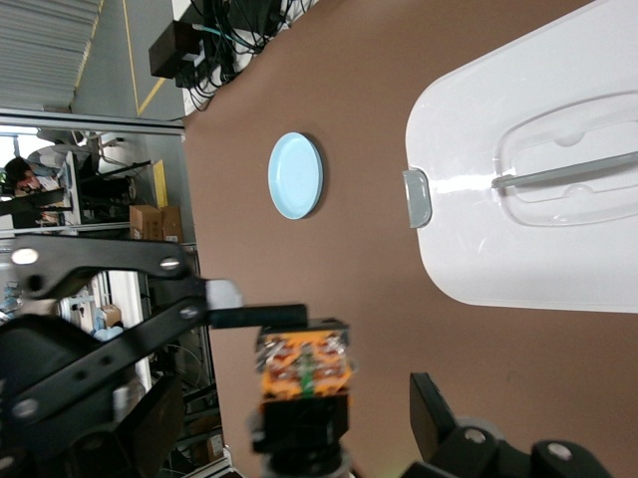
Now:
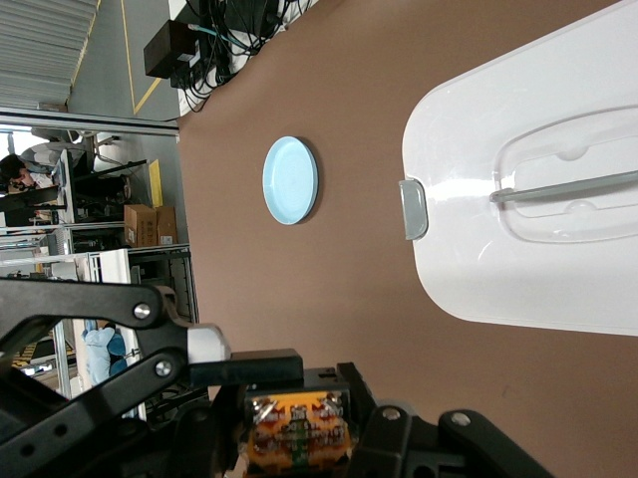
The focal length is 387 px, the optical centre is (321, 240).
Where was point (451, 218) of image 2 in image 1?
[454, 205]
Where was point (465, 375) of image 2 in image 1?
[470, 362]
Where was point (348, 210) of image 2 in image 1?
[353, 203]
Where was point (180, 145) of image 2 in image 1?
[186, 144]
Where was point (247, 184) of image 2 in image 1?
[253, 181]
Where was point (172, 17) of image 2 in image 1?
[177, 17]
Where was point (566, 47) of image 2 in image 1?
[562, 37]
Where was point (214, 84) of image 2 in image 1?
[219, 82]
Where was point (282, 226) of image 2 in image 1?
[288, 221]
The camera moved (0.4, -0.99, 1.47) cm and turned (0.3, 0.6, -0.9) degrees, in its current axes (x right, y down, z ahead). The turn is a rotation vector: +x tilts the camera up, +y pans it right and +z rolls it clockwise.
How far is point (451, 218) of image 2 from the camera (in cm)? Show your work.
Same point in image 1: (454, 205)
Lens distortion: small
With the camera's turn undone = (454, 205) rotated by (-0.3, -0.6, 0.9) degrees = (450, 209)
Shift in y = 209 - 218 = -9 px, too small to triangulate
Estimated depth ≈ 38.2 cm
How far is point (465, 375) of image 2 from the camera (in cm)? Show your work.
Same point in image 1: (470, 362)
Lens distortion: small
With the camera's turn undone = (470, 362) rotated by (-0.3, -0.6, 0.9) degrees = (464, 366)
Shift in y = 366 - 375 = -9 px, too small to triangulate
Estimated depth ≈ 55.7 cm
